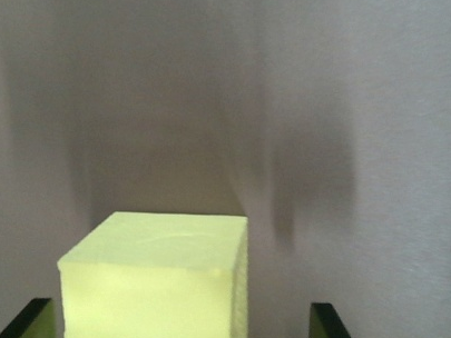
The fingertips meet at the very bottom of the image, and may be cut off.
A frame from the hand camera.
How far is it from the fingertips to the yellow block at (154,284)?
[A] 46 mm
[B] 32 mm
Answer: B
